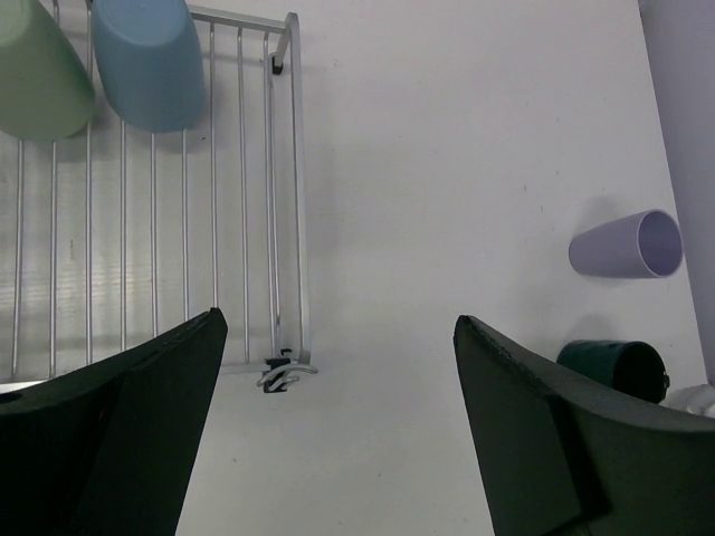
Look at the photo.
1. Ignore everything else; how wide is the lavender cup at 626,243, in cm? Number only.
7.0
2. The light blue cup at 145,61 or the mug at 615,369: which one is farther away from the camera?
mug
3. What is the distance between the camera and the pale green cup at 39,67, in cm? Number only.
26.6
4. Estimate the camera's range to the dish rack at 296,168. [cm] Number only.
36.2
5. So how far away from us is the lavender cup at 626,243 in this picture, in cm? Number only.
48.3
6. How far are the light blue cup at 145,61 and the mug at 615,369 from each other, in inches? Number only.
20.3
